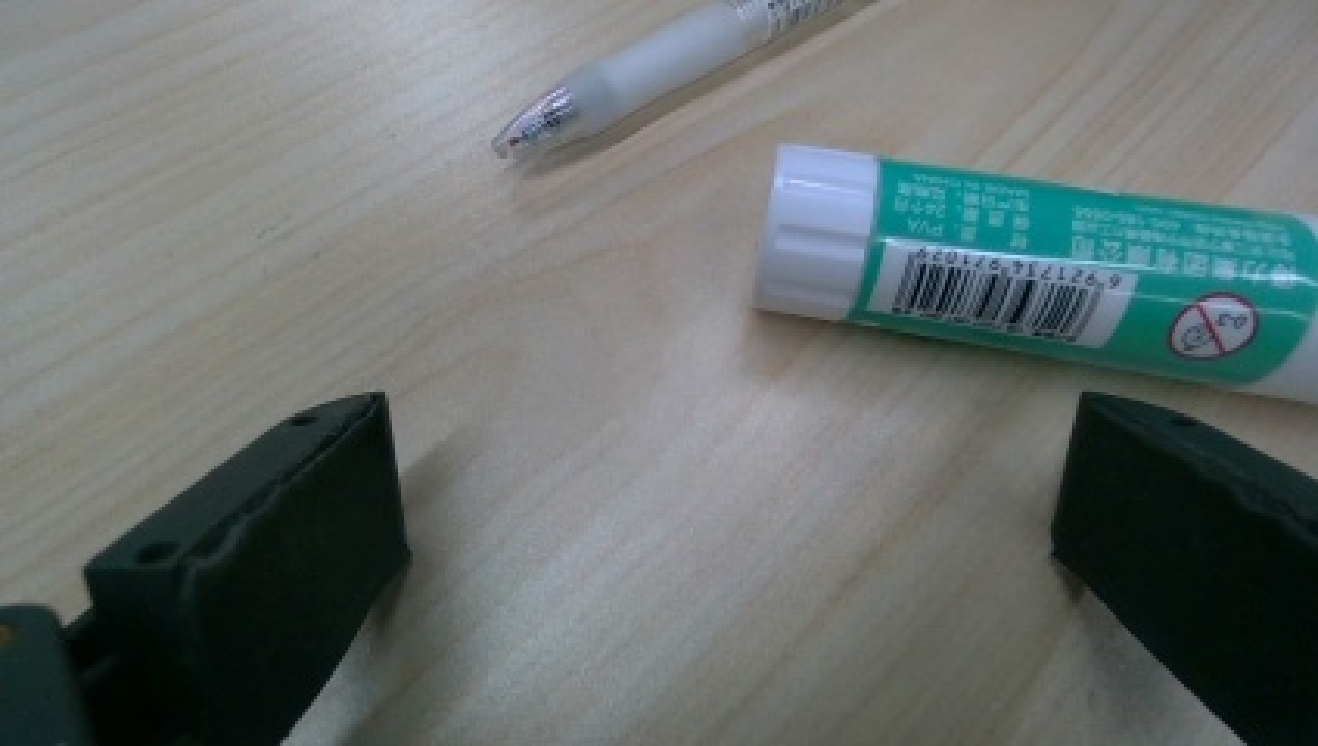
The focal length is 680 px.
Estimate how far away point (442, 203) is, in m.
0.123
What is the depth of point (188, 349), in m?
0.109
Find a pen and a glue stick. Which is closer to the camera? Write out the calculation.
Pen: at (629, 79), depth ≈ 12.5 cm
Glue stick: at (1161, 287), depth ≈ 8.8 cm
Comparison: 8.8 < 12.5
Closer: glue stick
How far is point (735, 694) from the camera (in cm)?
8.7
